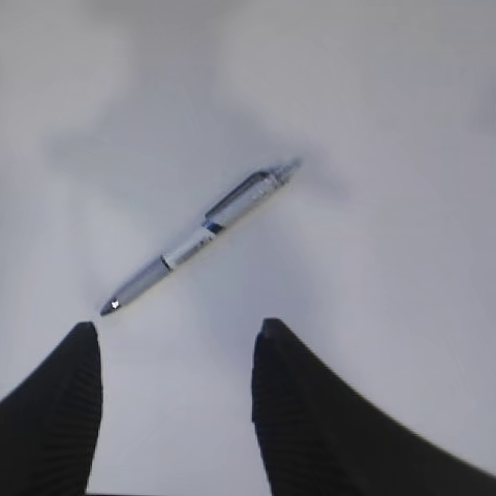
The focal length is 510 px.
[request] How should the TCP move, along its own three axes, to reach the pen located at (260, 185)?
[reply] Right: 54mm; down: 26mm; forward: 177mm
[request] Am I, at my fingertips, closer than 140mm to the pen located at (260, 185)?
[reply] No
